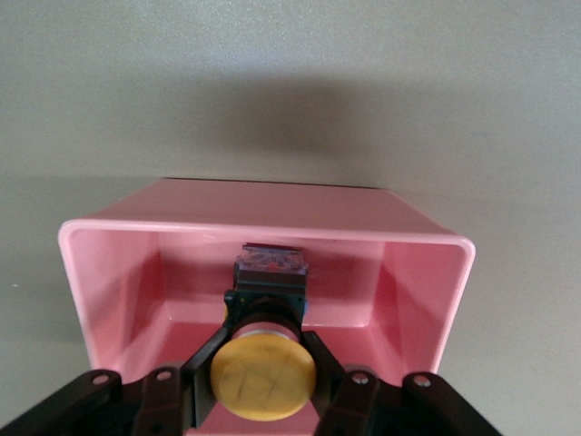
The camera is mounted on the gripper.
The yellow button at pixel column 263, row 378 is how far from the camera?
0.121 meters
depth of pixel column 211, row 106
0.168 meters
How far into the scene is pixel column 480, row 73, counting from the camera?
0.167 meters
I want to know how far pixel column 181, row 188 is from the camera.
0.165 meters
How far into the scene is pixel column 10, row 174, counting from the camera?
0.178 meters
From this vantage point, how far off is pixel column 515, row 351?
0.241 meters
